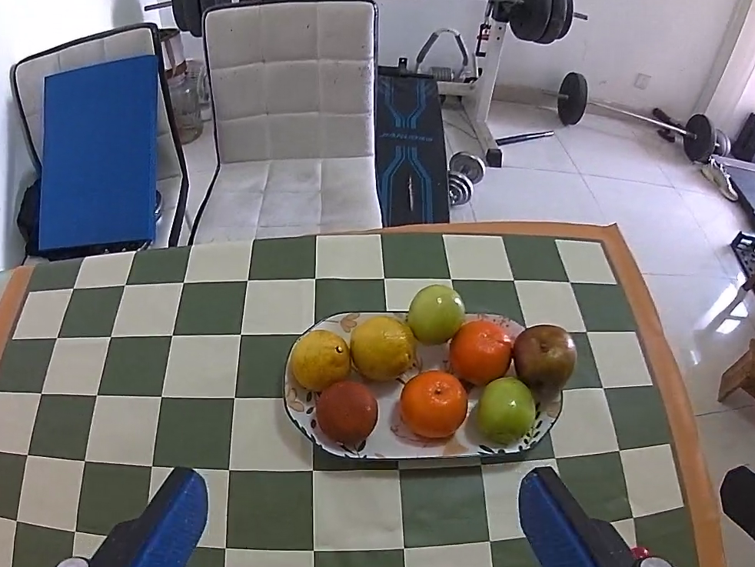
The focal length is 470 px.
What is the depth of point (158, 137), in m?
1.005
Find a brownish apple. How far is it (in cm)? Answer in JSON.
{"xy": [546, 354], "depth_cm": 41.0}
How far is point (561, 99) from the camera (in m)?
2.060
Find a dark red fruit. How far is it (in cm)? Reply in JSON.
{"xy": [347, 411], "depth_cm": 40.1}
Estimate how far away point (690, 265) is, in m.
1.621
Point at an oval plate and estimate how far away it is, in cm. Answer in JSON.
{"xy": [404, 448], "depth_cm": 42.7}
